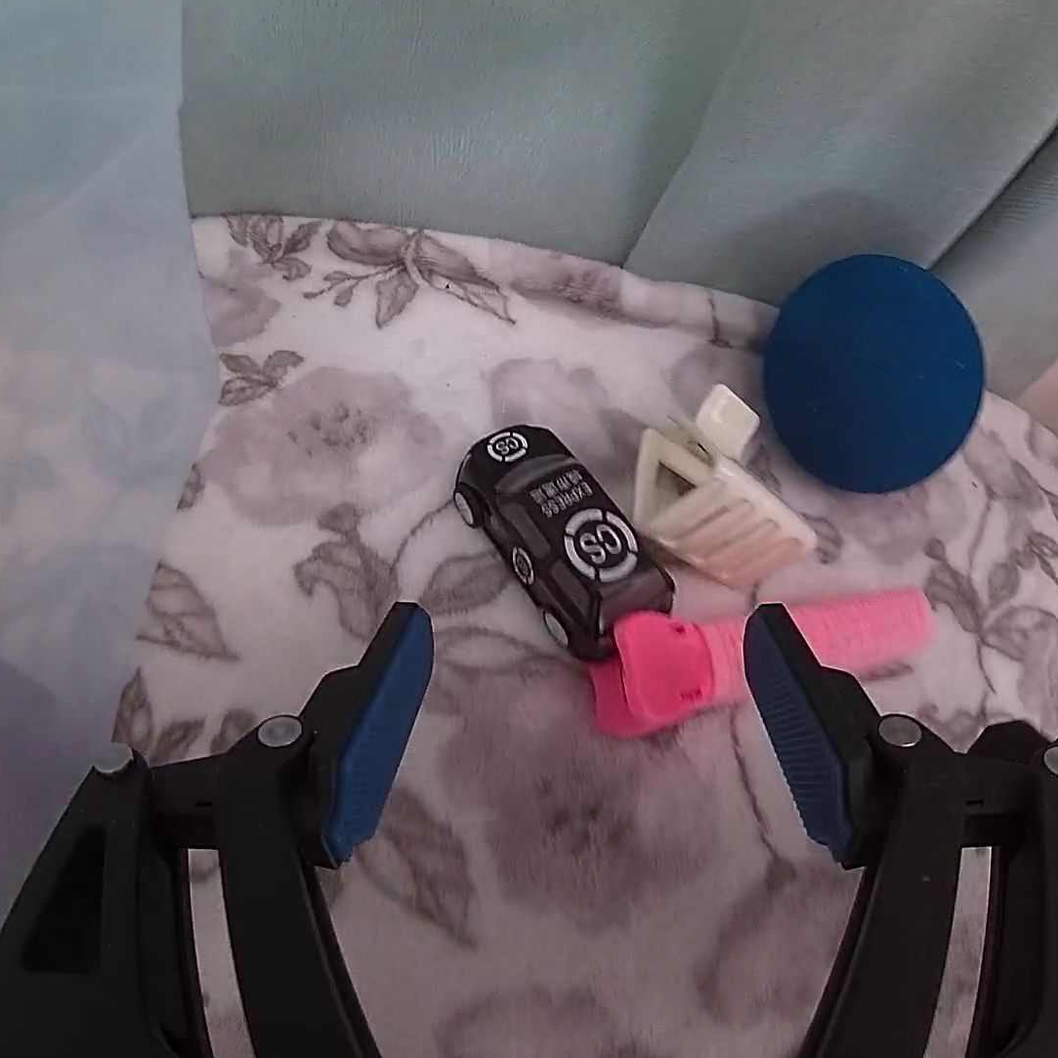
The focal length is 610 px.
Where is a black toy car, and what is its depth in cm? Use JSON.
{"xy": [563, 536], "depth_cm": 14.7}
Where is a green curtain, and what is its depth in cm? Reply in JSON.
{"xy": [684, 33], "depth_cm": 14.7}
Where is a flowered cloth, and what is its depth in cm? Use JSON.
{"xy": [548, 844], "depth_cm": 12.4}
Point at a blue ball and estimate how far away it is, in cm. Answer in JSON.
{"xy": [874, 372], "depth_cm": 17.1}
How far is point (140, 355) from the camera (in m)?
0.112
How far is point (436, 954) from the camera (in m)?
0.102
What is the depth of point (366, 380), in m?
0.187
